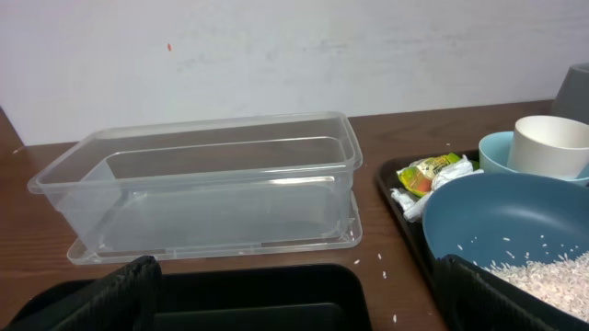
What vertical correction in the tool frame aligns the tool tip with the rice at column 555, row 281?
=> down: 0.129 m
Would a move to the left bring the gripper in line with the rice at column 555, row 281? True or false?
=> false
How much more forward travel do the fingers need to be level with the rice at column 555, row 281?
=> 0.115 m
